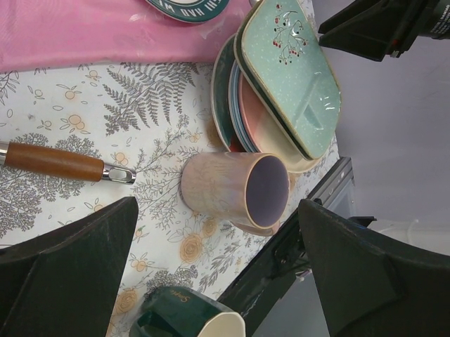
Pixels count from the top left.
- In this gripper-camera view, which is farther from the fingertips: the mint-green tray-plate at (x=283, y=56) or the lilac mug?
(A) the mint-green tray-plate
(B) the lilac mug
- A
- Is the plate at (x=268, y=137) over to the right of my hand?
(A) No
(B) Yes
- B
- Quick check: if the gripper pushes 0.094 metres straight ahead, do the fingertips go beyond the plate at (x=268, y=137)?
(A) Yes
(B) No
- B
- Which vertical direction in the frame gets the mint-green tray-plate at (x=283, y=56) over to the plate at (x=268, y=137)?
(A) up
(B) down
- B
